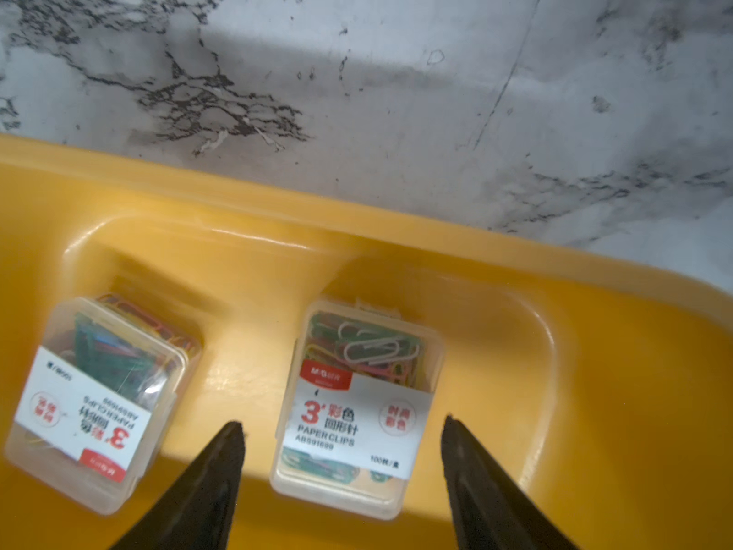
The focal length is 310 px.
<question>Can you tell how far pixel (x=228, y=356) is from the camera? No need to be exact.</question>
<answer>13 cm</answer>
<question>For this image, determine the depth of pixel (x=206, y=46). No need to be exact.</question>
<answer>12 cm</answer>
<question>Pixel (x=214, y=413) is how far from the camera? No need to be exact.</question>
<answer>14 cm</answer>
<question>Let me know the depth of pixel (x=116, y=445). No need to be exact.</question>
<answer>11 cm</answer>
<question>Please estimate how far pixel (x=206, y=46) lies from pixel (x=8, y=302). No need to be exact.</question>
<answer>12 cm</answer>
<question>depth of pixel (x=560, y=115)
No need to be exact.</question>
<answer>12 cm</answer>
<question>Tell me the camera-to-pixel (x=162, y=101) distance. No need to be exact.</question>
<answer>12 cm</answer>
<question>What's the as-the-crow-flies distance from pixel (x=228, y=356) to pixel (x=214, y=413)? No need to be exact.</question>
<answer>3 cm</answer>
